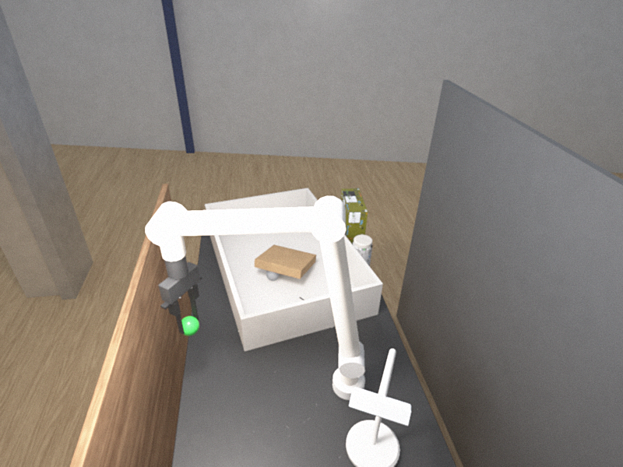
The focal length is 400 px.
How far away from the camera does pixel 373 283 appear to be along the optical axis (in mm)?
1118

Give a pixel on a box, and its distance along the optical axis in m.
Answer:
[285,261], 1.272 m

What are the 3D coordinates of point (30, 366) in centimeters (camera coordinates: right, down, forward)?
(-127.0, 60.1, 181.3)

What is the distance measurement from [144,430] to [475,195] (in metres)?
1.170

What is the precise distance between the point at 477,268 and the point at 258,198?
2.655 ft

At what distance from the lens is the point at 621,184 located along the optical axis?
2.557 ft

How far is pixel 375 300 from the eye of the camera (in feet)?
3.764

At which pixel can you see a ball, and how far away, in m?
(190, 325), 0.878 m

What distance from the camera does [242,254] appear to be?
1.404 meters

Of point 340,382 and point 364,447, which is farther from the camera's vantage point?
point 340,382

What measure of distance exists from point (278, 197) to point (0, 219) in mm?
1391

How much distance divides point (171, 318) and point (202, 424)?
591 millimetres

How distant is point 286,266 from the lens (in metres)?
1.235

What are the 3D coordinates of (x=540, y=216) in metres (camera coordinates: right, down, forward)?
(0.573, -0.042, 1.002)

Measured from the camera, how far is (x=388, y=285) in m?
2.324

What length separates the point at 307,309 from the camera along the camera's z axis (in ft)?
3.487

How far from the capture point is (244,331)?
1.023 metres

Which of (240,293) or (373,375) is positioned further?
(240,293)

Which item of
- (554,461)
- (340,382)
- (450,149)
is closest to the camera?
(340,382)
